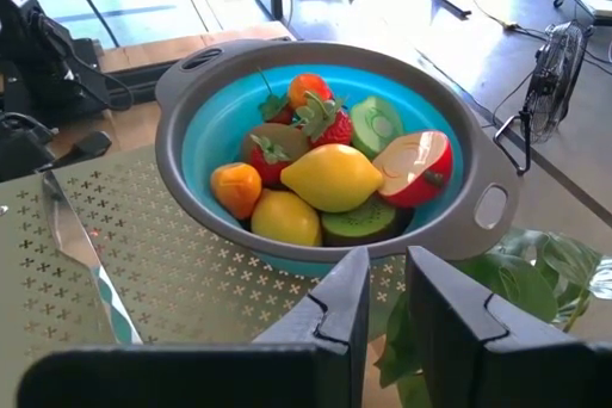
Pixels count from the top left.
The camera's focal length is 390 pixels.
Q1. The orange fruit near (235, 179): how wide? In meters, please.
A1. 0.028

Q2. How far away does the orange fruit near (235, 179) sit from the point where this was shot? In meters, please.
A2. 0.230

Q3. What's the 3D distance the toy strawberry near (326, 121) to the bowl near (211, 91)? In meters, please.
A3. 0.084

